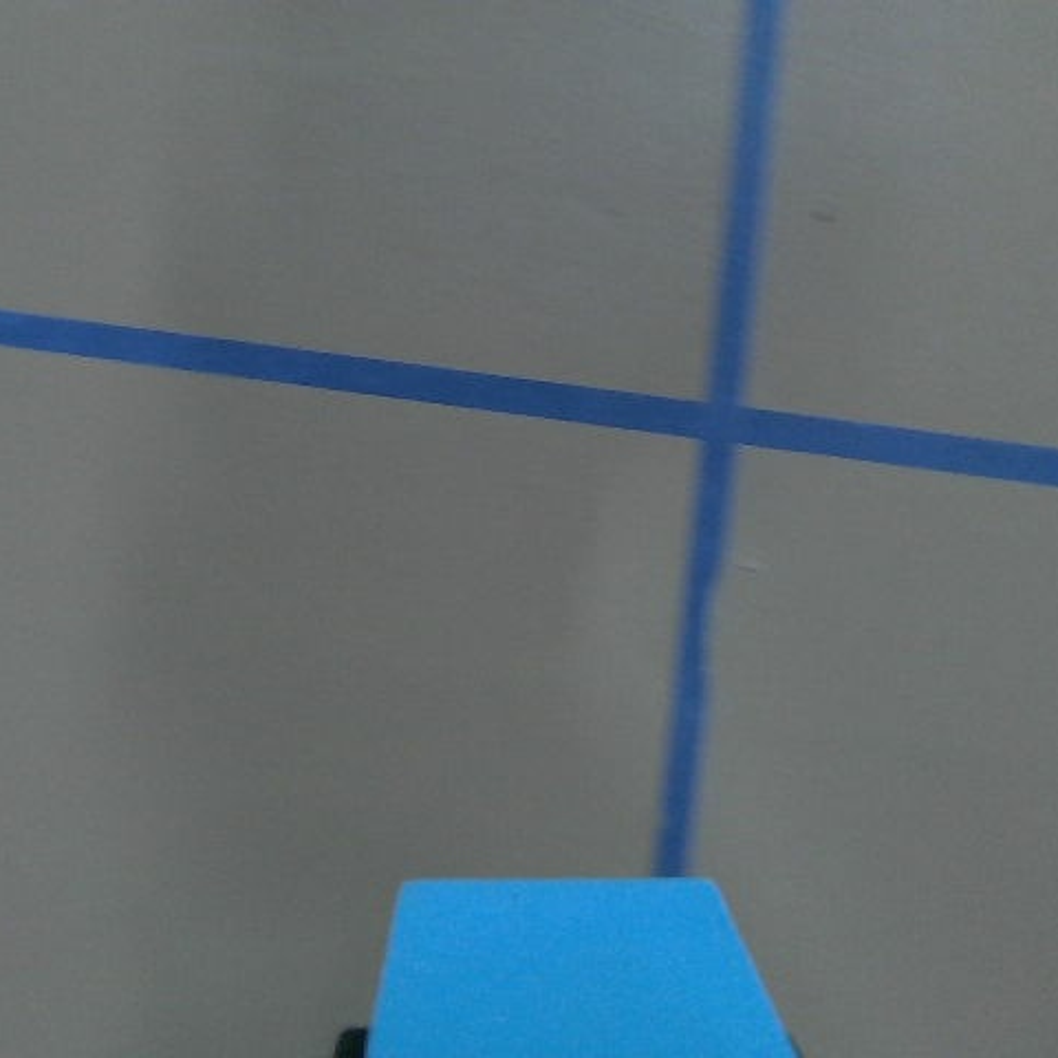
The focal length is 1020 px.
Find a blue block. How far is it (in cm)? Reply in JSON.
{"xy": [501, 968], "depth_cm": 13.5}
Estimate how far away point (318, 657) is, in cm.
28.8
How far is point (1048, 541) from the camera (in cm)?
26.8
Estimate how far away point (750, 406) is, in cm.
27.1
